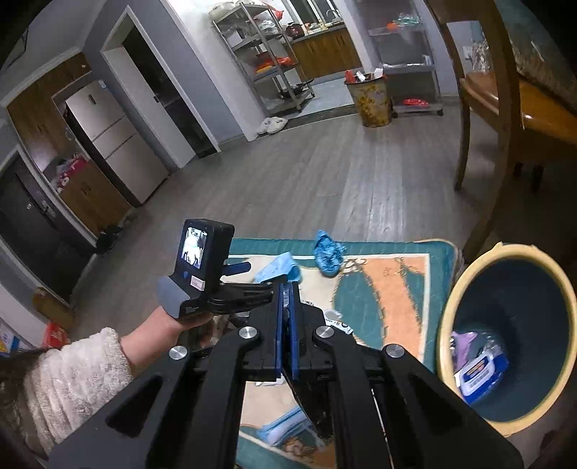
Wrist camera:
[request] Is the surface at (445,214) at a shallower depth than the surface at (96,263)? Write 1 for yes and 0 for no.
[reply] 1
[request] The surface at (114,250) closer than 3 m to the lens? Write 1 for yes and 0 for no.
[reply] 1
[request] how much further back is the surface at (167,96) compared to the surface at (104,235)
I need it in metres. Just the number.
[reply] 0.65
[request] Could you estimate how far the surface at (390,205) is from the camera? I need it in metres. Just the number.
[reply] 0.70
